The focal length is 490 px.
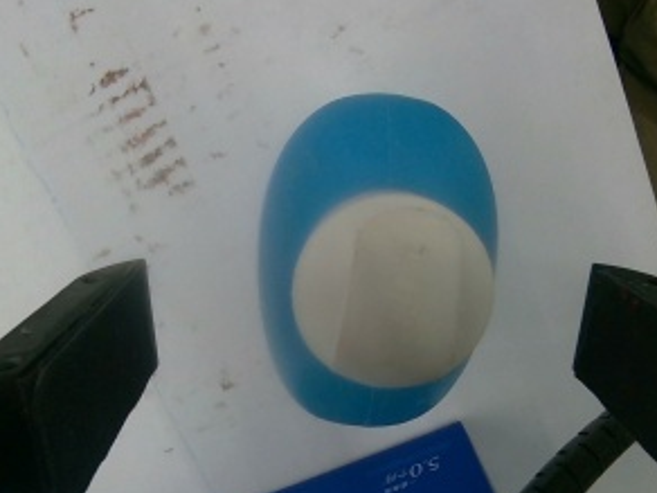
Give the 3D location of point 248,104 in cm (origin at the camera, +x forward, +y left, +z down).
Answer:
(25.8, 4.2, -7.5)

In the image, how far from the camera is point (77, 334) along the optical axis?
7.0cm

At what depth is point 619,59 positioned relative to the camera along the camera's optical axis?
38.9cm

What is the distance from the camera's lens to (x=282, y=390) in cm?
28.8

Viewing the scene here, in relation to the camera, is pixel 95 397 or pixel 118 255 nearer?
pixel 95 397

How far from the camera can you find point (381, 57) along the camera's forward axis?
0.256 meters

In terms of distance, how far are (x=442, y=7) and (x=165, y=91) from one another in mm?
150

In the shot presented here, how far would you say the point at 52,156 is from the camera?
0.262 meters

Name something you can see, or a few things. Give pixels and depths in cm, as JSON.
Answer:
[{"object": "cap", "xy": [394, 287], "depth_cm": 7.3}]

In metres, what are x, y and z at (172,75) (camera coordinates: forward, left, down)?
(0.255, 0.082, -0.090)

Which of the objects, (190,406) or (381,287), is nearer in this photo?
(381,287)

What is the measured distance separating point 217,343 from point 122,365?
0.666ft

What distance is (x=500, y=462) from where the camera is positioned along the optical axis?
0.970 feet

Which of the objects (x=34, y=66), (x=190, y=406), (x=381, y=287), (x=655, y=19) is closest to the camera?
(x=381, y=287)

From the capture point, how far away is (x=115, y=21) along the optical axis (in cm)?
25.1

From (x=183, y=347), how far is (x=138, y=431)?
63mm

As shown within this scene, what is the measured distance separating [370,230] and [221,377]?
23.7 centimetres

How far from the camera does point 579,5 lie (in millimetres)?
253
